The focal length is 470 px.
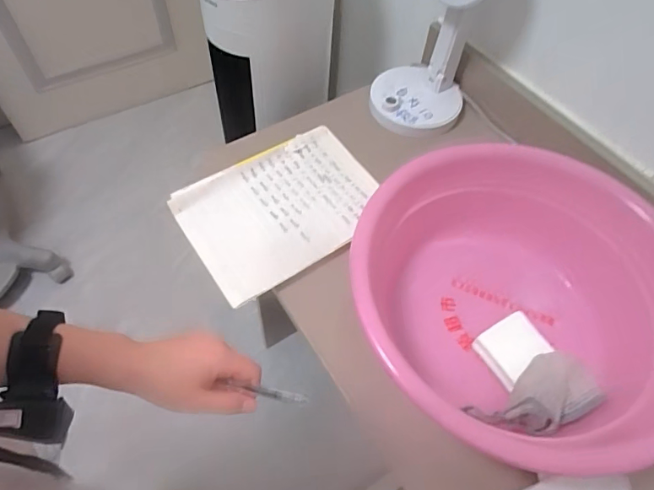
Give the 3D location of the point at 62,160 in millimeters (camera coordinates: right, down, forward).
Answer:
(-995, -319, 1708)

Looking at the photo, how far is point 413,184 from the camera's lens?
0.557 meters

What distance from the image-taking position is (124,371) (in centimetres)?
40.6

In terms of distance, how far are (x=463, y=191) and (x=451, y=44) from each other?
24.8cm

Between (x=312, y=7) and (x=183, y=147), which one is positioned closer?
(x=312, y=7)

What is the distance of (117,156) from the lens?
68.72 inches

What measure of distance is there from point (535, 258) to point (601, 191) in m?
0.109

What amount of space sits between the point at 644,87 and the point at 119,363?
93.9cm

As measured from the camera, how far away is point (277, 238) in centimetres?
61.5

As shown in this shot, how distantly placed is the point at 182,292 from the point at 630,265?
1314mm

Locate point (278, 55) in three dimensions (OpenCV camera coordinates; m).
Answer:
(-0.084, -0.323, 0.777)

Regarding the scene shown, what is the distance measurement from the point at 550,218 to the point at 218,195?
429 mm

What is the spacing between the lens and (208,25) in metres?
0.729

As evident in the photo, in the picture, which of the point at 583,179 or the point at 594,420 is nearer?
the point at 594,420

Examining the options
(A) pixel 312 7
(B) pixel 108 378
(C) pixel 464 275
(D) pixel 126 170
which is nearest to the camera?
(B) pixel 108 378

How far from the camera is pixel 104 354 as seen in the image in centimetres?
40.3

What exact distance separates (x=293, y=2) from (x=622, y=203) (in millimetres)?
513

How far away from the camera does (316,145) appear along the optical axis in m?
0.693

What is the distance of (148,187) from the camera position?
68.17 inches

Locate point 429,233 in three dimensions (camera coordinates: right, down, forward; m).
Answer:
(0.130, -0.017, 0.608)

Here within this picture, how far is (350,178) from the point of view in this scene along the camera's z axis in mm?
675

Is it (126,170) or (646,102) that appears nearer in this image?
(646,102)

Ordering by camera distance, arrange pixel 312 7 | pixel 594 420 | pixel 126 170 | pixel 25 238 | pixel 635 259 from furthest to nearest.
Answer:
pixel 126 170 → pixel 25 238 → pixel 312 7 → pixel 635 259 → pixel 594 420
